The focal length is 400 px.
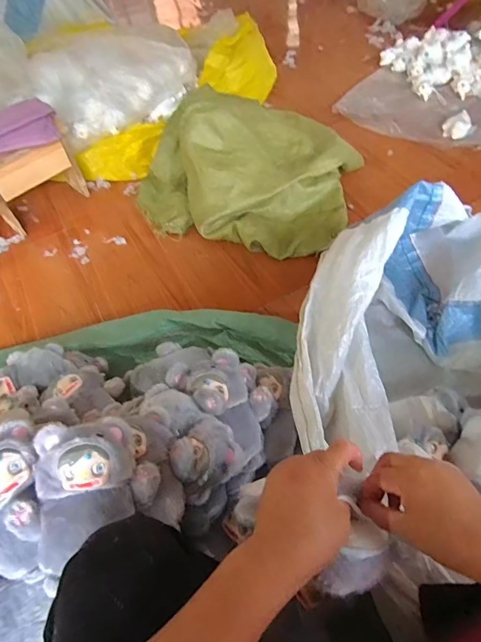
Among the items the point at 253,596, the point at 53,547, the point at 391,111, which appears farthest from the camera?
the point at 391,111

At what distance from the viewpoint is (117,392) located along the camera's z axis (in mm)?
794

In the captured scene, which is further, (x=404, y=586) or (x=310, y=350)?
(x=310, y=350)

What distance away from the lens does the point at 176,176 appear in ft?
4.137

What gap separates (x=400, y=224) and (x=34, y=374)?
80.6cm

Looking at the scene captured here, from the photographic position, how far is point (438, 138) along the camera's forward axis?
132.4cm

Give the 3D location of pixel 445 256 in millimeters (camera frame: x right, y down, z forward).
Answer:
(454, -143, 886)

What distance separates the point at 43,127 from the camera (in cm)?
109.0

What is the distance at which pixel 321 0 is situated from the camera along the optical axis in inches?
83.89

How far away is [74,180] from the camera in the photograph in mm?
1300

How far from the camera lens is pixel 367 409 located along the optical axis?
681 millimetres

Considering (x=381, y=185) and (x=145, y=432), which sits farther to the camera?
(x=381, y=185)

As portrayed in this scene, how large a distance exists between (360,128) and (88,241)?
100.2 centimetres

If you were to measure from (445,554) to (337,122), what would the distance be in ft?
4.728

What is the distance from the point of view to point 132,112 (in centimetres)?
135.9

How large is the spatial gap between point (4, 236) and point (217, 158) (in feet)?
2.322

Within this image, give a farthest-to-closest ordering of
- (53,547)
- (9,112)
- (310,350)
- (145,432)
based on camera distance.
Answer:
(9,112) > (310,350) > (145,432) > (53,547)

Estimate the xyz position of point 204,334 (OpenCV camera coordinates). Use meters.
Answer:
(-0.083, 0.032, 0.929)

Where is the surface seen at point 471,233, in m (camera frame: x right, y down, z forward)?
(0.472, -0.179, 0.817)

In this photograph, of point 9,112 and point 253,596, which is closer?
point 253,596

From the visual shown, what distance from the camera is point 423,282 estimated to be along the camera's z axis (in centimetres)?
93.4

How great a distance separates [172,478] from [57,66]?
134.3 centimetres

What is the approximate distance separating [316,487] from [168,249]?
3.016ft
